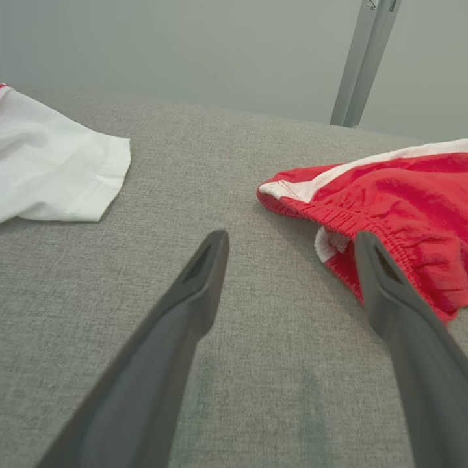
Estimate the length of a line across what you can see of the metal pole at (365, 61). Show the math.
Actual size ~ 6.4 cm
Opposite edges: (347, 56), (379, 66)
Apparent size = sqrt((379 - 347)**2 + (66 - 56)**2) = 34 px
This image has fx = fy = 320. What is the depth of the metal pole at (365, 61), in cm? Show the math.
Distance = focal length * actual size / apparent size = 320 * 6.4 / 34 = 60.2 cm
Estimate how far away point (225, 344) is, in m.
0.144
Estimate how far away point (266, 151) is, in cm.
27.0
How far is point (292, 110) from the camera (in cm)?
61.8
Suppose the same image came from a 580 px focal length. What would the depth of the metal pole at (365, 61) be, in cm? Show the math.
Distance = focal length * actual size / apparent size = 580 * 6.4 / 34 = 109.2 cm
